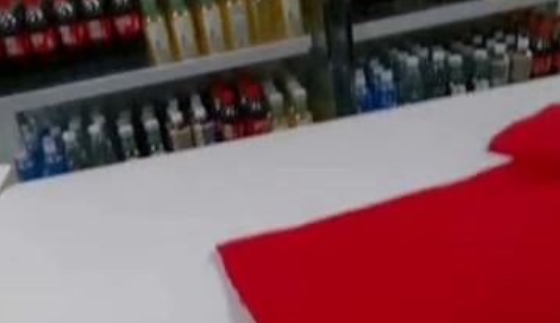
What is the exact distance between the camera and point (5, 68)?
1333 mm

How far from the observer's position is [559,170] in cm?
51.0

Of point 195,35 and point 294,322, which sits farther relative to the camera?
point 195,35

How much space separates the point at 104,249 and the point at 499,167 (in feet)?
1.31

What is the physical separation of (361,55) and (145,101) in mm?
709

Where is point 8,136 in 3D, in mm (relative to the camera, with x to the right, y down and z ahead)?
(-772, -72, 1444)

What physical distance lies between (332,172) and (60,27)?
3.385 ft

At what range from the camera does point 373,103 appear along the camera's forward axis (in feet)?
5.19

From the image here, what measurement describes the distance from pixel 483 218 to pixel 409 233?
6.6cm

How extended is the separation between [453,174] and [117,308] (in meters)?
0.35

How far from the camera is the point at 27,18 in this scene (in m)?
1.30

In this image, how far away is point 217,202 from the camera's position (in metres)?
0.54

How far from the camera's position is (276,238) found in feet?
1.53

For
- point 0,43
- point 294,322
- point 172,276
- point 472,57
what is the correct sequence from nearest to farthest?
point 294,322 → point 172,276 → point 0,43 → point 472,57

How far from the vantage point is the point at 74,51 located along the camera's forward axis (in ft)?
4.44

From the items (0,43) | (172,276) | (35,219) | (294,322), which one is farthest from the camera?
(0,43)

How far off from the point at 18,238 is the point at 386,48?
141.8cm

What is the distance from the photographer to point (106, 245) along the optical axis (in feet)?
1.61

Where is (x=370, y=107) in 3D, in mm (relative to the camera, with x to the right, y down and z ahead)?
(267, -155, 1594)

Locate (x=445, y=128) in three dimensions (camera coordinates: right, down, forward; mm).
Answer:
(196, -37, 637)

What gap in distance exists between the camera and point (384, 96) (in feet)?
5.18

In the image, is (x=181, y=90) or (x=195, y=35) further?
(x=181, y=90)

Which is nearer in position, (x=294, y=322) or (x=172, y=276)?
(x=294, y=322)
